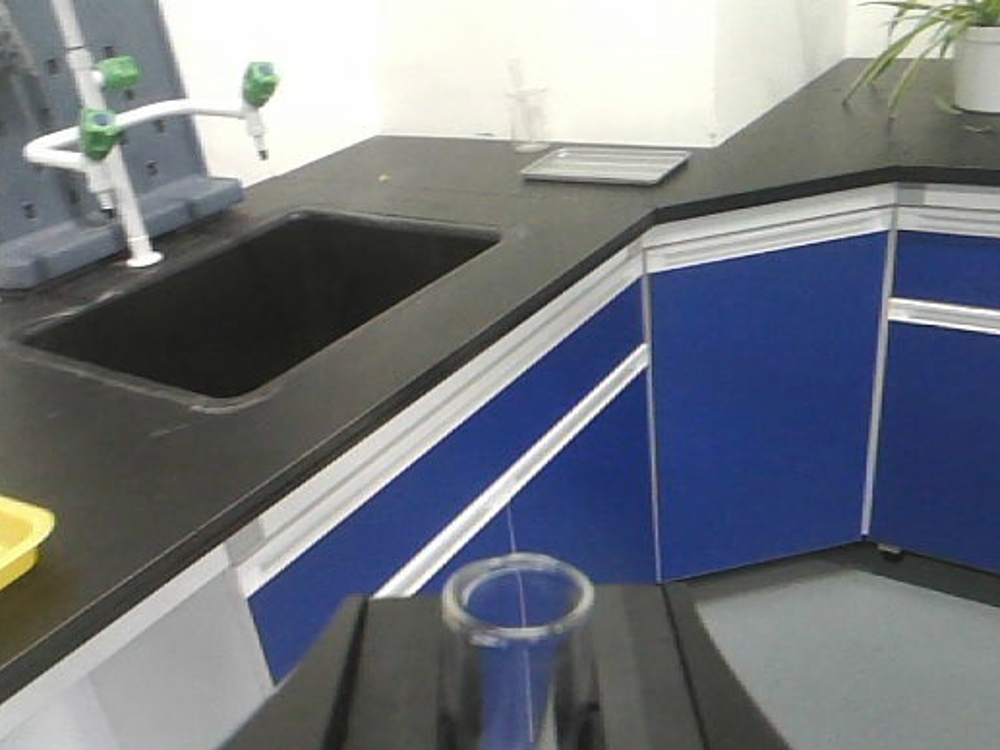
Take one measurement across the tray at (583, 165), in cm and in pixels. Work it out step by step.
True size ≈ 23.6 cm
Endpoints: (533, 164), (678, 167)
Size in the image = √((678 − 533)² + (167 − 164)²) = 145 px
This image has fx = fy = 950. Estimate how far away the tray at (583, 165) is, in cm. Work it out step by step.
Distance from the camera = focal length × true size / size in the image = 950 × 23.6 / 145 = 154.6 cm
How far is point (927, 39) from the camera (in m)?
1.783
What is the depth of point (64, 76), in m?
1.314
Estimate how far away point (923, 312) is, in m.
1.445
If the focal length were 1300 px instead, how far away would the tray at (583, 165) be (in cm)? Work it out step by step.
Distance from the camera = focal length × true size / size in the image = 1300 × 23.6 / 145 = 211.6 cm
